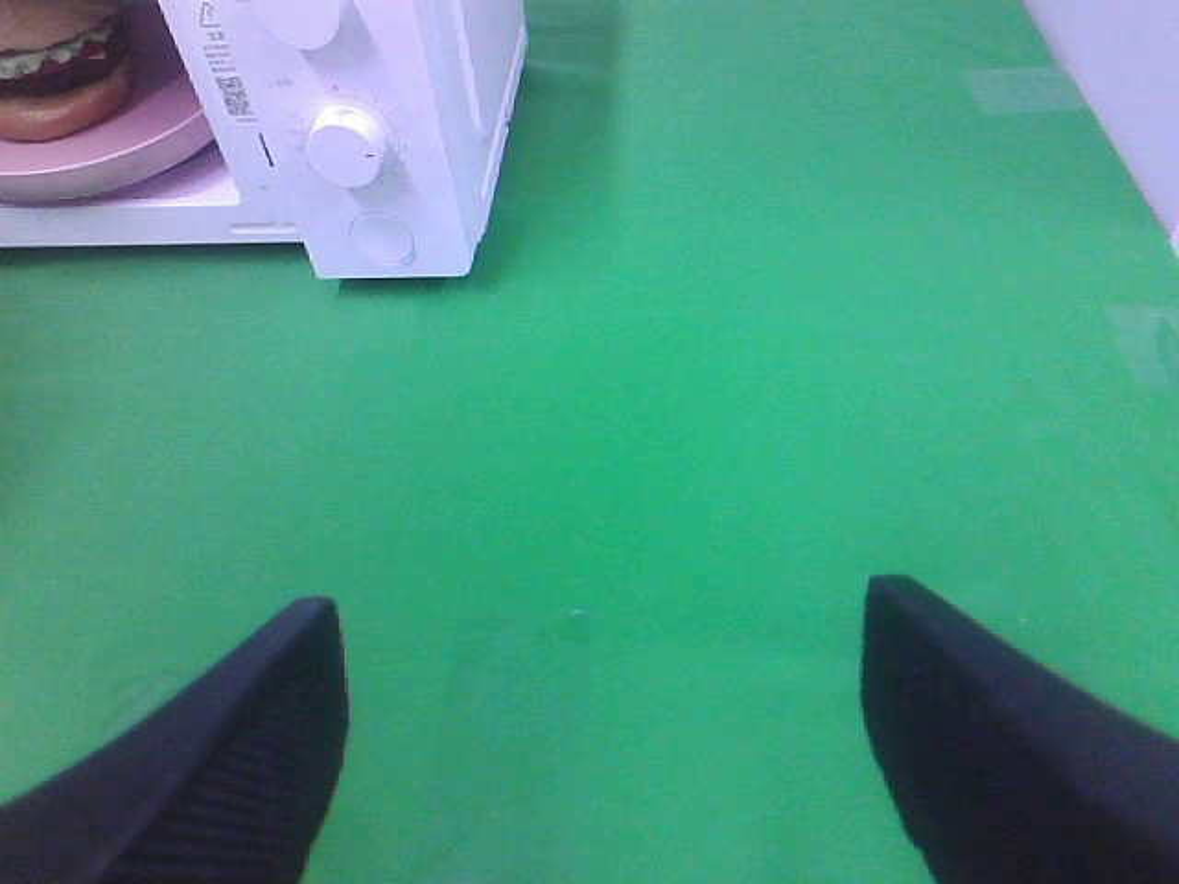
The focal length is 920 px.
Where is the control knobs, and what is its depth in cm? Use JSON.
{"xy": [352, 146], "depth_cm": 45.0}
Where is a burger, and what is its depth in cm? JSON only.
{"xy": [56, 76], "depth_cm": 54.1}
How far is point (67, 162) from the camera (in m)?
0.528
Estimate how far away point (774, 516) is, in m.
0.424
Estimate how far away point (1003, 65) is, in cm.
66.5
